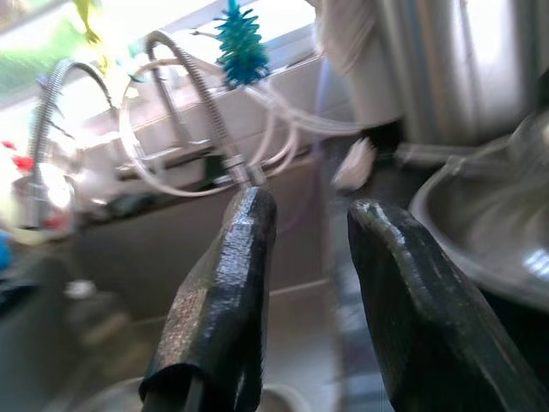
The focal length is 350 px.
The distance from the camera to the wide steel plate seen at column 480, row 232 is eight inches.
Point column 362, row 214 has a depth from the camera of three inches.
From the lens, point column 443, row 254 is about three inches away.
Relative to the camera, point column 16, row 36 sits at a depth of twenty-three inches.
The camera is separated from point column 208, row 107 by sixteen inches.
